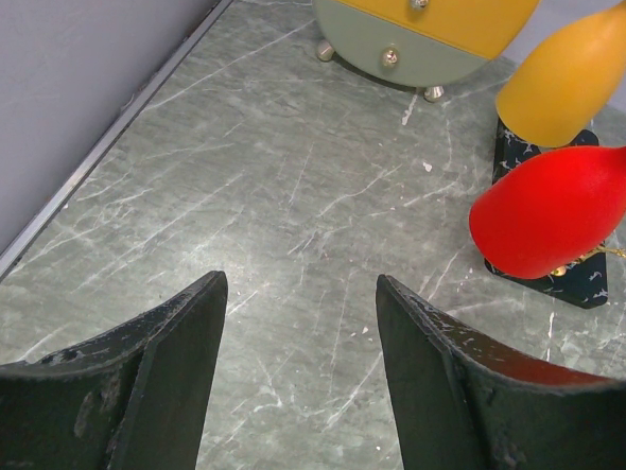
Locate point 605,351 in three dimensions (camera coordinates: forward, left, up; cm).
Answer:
(45.1, -31.6, -12.6)

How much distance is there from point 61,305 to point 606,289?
55.3 cm

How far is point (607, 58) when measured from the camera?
326 mm

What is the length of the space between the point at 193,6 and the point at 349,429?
1.739 ft

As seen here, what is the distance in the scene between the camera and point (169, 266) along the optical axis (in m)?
0.38

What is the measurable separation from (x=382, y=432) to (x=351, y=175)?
0.27 m

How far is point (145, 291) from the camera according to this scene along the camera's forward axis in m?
0.37

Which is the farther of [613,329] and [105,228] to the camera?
[613,329]

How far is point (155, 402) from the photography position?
0.08 m

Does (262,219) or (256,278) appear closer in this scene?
(256,278)

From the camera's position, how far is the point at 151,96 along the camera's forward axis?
46.2cm

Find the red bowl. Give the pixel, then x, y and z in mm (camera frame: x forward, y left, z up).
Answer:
(555, 212), at (271, -158, 15)

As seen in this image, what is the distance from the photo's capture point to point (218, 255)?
0.40 metres

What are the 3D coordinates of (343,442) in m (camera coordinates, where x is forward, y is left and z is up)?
(0.354, -0.026, -0.177)

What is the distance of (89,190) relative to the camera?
39.8 cm

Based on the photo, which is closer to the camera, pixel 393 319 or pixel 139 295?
pixel 393 319

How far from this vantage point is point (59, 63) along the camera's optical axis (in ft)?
1.15

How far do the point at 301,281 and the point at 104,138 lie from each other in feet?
0.84
